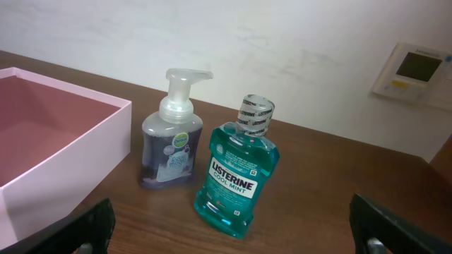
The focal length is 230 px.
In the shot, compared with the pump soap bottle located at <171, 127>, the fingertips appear lower.
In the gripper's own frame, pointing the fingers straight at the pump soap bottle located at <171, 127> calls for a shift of 65 mm to the left and 47 mm down.
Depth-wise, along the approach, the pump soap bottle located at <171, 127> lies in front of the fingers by 183 mm.
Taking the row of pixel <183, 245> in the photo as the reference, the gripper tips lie above it.
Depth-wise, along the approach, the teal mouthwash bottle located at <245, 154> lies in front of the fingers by 126 mm.
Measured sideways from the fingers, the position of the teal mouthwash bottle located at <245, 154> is 21 mm to the right.
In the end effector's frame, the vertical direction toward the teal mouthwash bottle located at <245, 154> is down.
